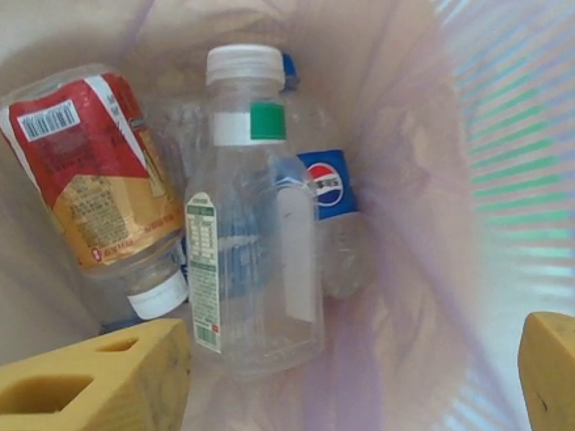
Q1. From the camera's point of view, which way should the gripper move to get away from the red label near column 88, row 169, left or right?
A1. right

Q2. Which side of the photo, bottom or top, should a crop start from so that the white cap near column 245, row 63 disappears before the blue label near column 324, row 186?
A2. top

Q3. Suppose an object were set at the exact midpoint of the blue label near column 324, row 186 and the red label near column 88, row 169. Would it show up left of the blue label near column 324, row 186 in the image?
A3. yes

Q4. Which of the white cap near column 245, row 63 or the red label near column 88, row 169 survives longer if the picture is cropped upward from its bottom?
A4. the white cap

